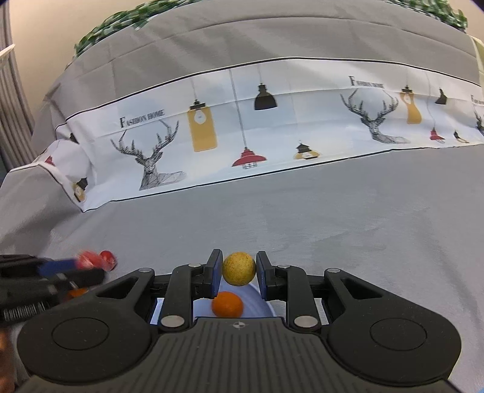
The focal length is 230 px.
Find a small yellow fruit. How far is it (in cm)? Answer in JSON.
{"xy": [239, 265], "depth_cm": 13.2}
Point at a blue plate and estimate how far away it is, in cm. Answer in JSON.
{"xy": [256, 307], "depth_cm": 23.7}
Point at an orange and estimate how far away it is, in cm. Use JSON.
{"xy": [227, 304], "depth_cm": 22.8}
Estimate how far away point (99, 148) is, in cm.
51.9
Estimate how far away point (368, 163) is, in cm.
43.7
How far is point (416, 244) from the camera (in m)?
0.256
